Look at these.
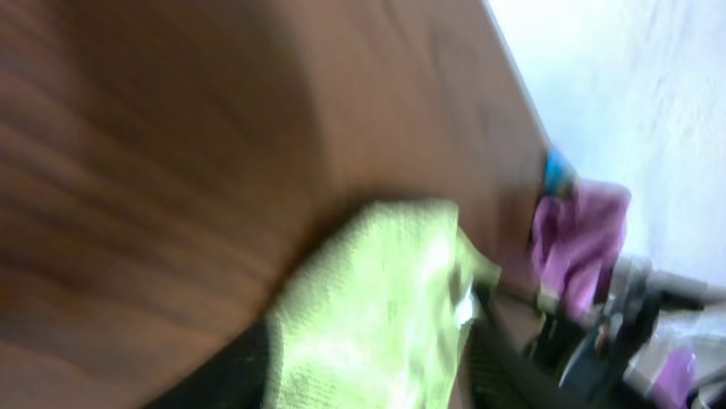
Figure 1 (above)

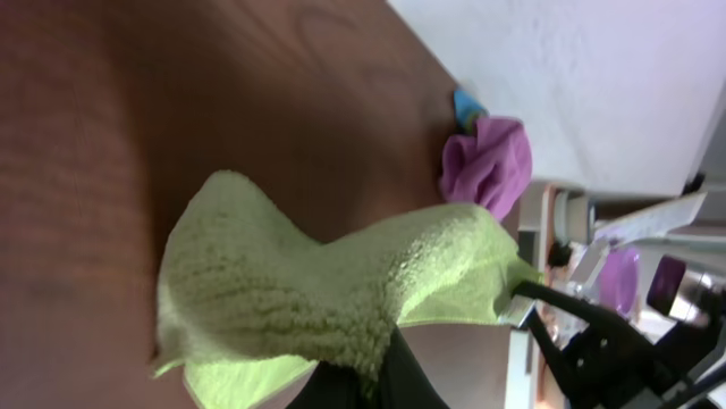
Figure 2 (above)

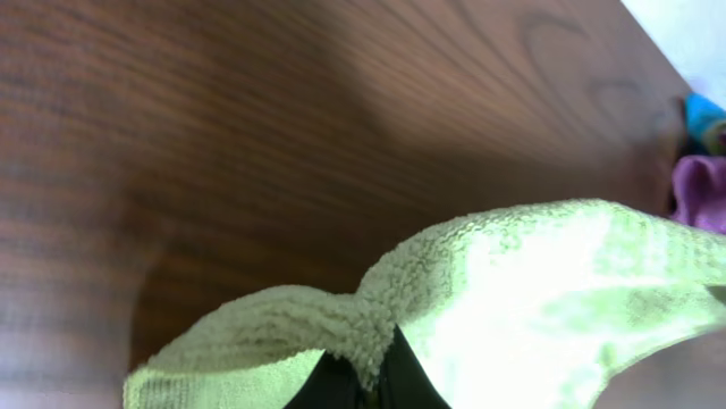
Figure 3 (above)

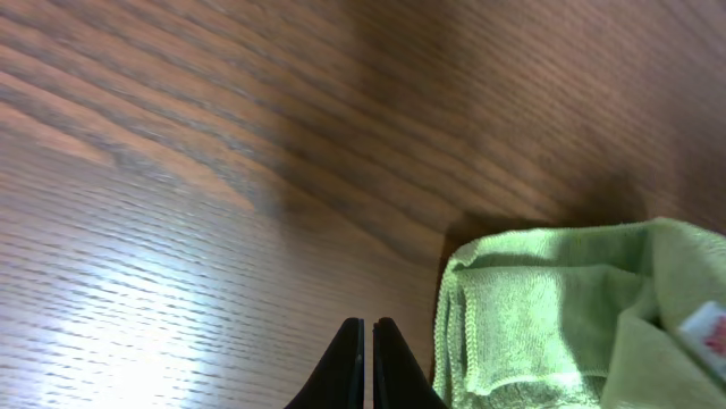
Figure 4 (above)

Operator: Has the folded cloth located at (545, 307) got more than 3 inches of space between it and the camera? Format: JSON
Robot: {"value": true}
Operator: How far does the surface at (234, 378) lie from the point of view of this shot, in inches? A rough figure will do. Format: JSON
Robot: {"value_in": 7}
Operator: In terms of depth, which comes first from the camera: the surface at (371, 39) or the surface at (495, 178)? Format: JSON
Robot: {"value": "surface at (371, 39)"}
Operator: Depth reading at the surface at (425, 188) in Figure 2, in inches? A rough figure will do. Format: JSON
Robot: {"value_in": 21}
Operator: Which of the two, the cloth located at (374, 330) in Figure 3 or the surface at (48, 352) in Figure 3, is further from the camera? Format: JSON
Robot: {"value": "surface at (48, 352) in Figure 3"}
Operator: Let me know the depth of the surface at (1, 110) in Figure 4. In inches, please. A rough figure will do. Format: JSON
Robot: {"value_in": 5}
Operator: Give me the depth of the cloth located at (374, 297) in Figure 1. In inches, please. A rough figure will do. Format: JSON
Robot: {"value_in": 8}
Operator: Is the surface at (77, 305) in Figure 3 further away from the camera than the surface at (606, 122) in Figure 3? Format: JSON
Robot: {"value": false}
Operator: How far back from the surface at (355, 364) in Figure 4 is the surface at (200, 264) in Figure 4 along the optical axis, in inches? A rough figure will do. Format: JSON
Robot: {"value_in": 4}
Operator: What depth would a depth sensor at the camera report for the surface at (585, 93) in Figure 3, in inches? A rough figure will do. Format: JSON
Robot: {"value_in": 12}
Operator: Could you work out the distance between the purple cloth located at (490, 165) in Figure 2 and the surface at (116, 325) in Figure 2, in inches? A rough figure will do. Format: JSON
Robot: {"value_in": 19}
